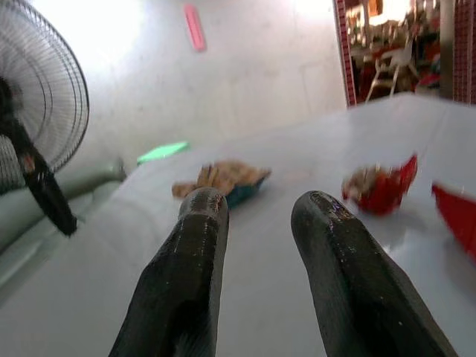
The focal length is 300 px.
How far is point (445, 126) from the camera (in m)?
0.53
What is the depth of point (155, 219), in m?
0.48
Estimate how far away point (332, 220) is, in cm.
7.8
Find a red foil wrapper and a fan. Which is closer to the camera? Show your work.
Red foil wrapper: at (377, 189), depth ≈ 31.3 cm
Fan: at (43, 92), depth ≈ 69.7 cm
Comparison: 31.3 < 69.7
Closer: red foil wrapper
